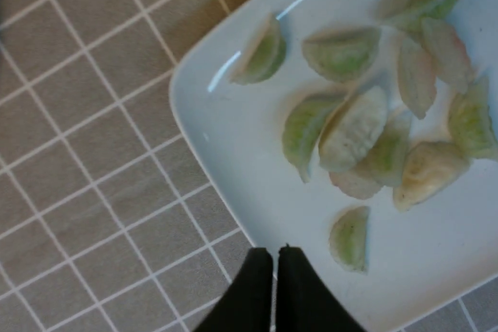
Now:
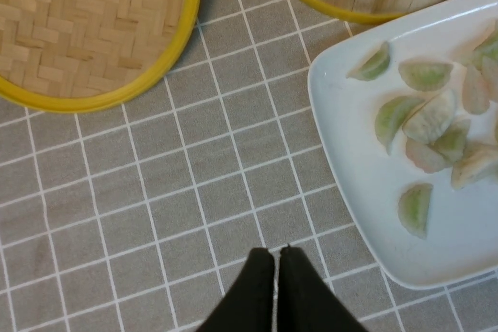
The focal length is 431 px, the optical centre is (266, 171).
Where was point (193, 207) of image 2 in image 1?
[75, 285]
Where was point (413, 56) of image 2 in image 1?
[322, 25]
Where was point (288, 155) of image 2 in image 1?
[180, 199]
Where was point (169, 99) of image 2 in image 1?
out of view
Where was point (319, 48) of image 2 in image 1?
[182, 36]
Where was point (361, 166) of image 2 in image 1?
[274, 200]
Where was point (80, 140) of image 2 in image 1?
out of view
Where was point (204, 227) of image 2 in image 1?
[97, 305]
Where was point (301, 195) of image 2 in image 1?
[207, 245]
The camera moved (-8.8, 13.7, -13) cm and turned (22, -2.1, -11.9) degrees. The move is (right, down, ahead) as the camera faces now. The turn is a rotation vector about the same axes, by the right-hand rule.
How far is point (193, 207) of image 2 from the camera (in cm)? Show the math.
Same point in image 1: (75, 285)
Lens distortion: small
With the camera's turn undone = (75, 285) rotated by (-22, 2.1, 11.9) degrees = (20, 435)
Shift in y = 435 - 207 = 228 px
Pixels from centre = 435 - 171 = 264 px
Depth = (focal length * move down - pixels from centre * move ahead) / shift = (431 * 13.7 - 264 * (-13)) / 228 = (5904.7 - (-3432)) / 228 = 9336.7 / 228 = 41.0 cm
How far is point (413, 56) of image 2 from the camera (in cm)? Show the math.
Same point in image 1: (322, 25)
Lens distortion: small
With the camera's turn undone = (322, 25) rotated by (-22, 2.1, 11.9) degrees = (346, 210)
Shift in y = 210 - 56 = 154 px
Pixels from centre = 210 - 171 = 39 px
Depth = (focal length * move down - pixels from centre * move ahead) / shift = (431 * 13.7 - 39 * (-13)) / 154 = (5904.7 - (-507)) / 154 = 6411.7 / 154 = 41.6 cm
